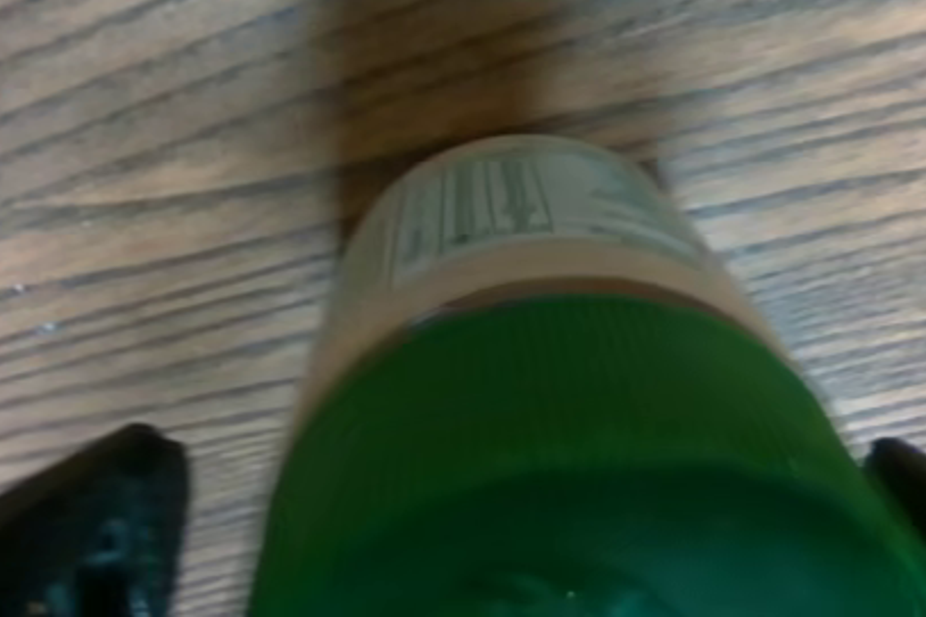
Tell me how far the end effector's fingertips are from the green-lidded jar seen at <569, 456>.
4.3 cm
